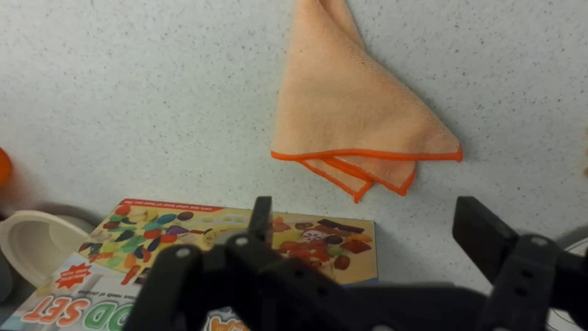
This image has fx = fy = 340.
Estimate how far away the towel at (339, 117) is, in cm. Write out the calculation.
Physical size ≈ 15.7 cm
Edge pixels: (287, 52), (402, 195)
Size in pixels = √((402 - 287)² + (195 - 52)²) = 184 px
Depth = focal length · physical size / size in pixels = 340 · 15.7 / 184 = 29.0 cm
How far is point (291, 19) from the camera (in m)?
0.260
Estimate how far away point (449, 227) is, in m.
0.329
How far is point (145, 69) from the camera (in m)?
0.303
